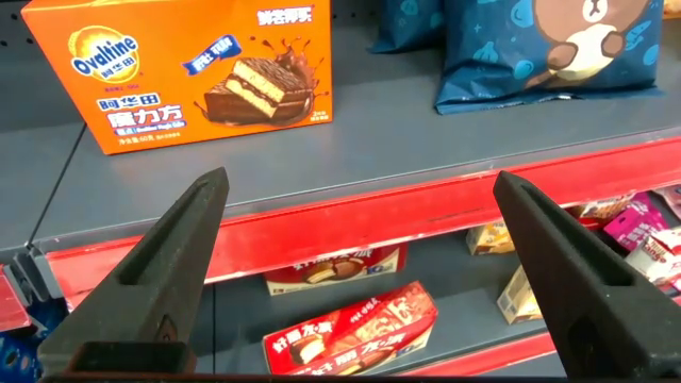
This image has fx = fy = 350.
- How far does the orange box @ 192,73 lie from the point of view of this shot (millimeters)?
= 240
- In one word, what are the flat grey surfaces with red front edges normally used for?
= Display
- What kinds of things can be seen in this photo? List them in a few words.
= Snack boxes, blue bags, shelves, gripper fingers
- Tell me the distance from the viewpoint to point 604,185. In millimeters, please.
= 278
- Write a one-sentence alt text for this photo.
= Two dark gripper fingers reach toward grey shelves with red edges that hold packaged snacks.
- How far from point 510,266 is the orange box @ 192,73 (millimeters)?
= 676
